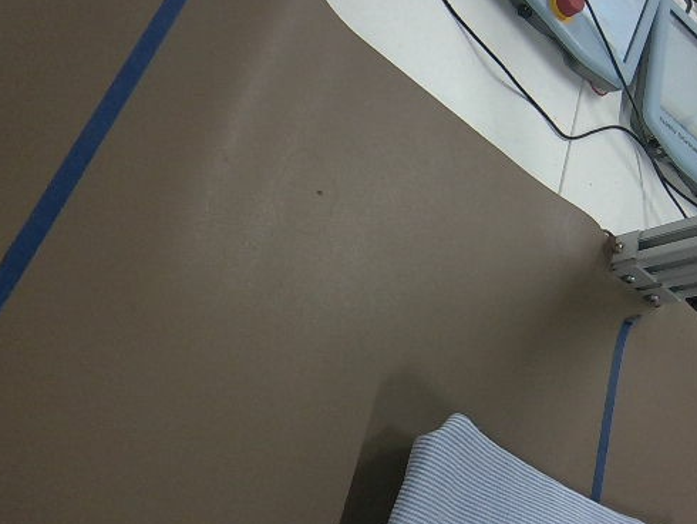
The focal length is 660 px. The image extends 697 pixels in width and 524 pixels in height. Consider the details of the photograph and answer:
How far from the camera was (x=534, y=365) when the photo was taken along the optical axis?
0.46 metres

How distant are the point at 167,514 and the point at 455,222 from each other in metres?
0.26

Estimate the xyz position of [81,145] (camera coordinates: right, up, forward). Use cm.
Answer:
(-12.8, 5.6, 31.8)

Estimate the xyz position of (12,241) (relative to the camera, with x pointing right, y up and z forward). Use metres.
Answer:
(-0.149, 0.009, 0.291)

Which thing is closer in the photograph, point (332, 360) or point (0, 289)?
point (0, 289)

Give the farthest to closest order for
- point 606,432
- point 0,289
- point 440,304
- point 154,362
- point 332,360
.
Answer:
1. point 606,432
2. point 440,304
3. point 332,360
4. point 154,362
5. point 0,289

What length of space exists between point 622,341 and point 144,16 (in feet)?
1.35

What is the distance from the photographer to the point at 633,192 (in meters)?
0.76

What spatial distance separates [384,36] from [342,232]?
27.8 cm

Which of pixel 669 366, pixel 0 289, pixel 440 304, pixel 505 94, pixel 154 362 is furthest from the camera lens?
pixel 505 94

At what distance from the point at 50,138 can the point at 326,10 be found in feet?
0.65

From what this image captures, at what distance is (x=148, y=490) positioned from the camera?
300 mm

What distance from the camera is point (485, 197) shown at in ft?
1.54

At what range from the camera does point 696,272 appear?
0.49m

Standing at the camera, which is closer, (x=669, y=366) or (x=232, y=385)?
(x=232, y=385)

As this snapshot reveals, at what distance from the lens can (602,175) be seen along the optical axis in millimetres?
736

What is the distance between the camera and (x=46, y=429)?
282mm

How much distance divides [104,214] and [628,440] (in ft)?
1.33

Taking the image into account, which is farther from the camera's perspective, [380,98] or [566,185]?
[566,185]

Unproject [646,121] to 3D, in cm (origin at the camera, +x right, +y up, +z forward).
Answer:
(34.2, 16.1, 76.5)

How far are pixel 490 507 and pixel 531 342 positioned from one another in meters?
0.12

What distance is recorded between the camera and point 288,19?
1.326 feet

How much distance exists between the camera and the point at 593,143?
0.74 m
